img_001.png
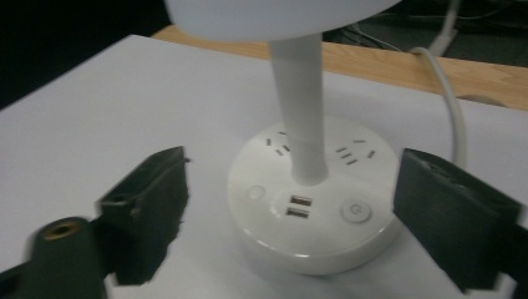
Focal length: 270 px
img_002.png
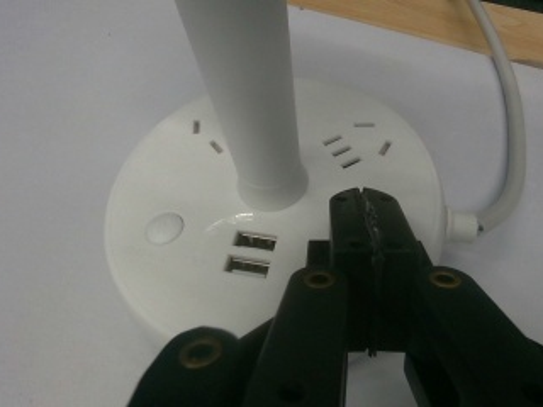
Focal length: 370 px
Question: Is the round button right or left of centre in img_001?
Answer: Right.

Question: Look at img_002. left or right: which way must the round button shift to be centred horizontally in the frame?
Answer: Right.

